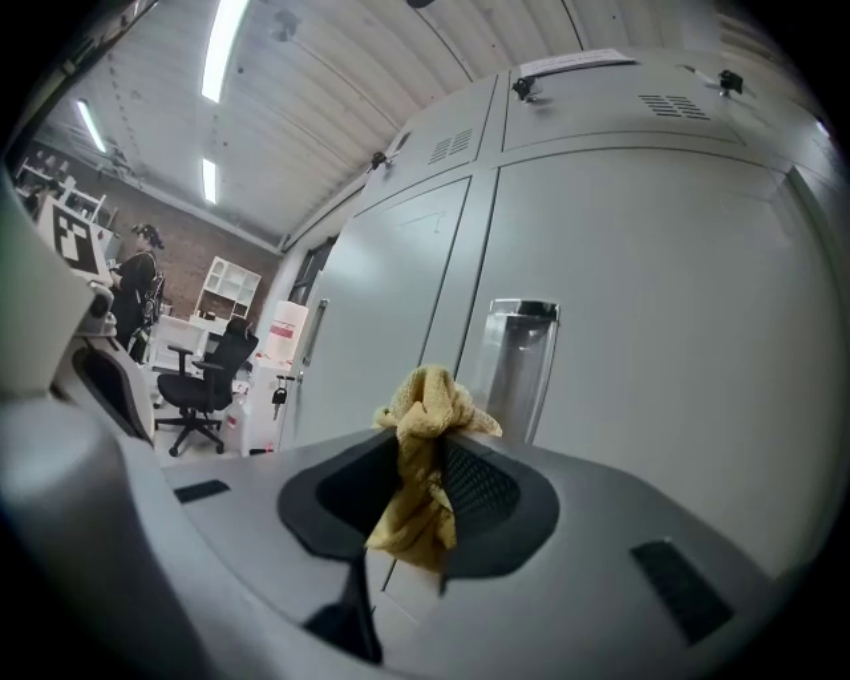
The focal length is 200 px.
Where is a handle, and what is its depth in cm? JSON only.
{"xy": [518, 365], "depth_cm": 10.8}
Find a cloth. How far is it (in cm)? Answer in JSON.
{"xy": [423, 453], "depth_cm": 10.4}
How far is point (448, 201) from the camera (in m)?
0.188
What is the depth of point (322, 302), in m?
0.304
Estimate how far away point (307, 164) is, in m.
1.637
